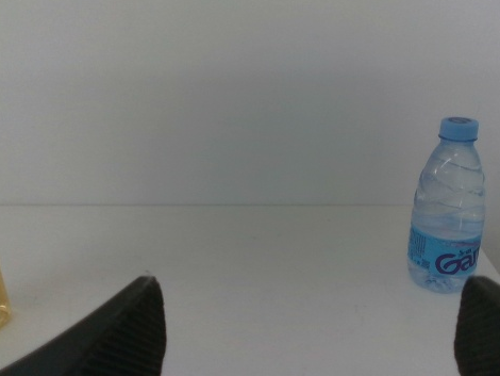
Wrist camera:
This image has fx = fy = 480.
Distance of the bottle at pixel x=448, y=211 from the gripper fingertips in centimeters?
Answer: 34.9 centimetres
